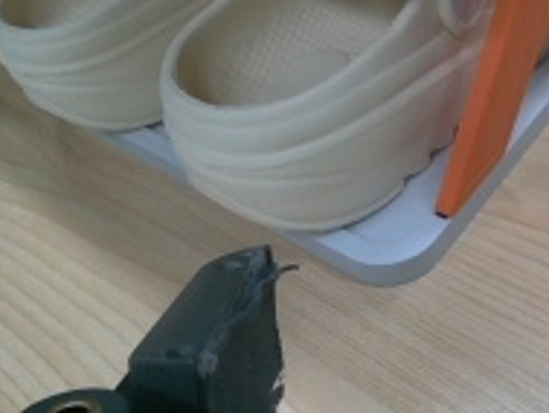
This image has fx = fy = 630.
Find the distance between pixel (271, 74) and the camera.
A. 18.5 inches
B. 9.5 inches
B
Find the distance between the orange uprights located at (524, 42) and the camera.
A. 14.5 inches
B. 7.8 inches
B
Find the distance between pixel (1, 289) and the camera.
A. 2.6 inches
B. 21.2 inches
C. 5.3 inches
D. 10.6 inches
D
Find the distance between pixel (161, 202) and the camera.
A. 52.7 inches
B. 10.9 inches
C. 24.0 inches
B
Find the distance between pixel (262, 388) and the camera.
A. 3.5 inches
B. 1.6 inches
A
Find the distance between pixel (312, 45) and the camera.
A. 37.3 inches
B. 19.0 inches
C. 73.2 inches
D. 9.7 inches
D
